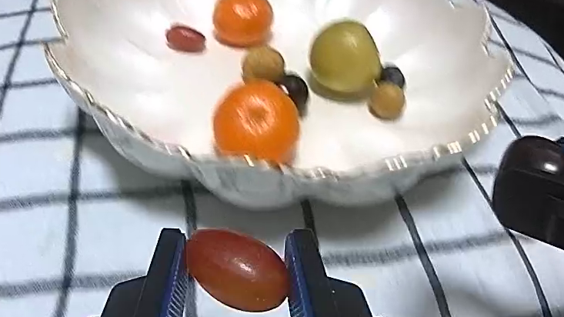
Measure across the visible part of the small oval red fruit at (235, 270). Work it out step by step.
Actual size ≈ 1.8 cm
Endpoints: (224, 303), (248, 236)
Apparent size = sqrt((248 - 224)^2 + (303 - 236)^2) = 71 px
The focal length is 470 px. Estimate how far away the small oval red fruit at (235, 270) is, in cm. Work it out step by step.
Distance from the camera = focal length * actual size / apparent size = 470 * 1.8 / 71 = 11.9 cm
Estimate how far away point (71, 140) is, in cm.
27.6
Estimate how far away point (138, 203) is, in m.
0.25
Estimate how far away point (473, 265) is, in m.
0.22
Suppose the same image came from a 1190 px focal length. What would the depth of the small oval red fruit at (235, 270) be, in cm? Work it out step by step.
Distance from the camera = focal length * actual size / apparent size = 1190 * 1.8 / 71 = 30.2 cm
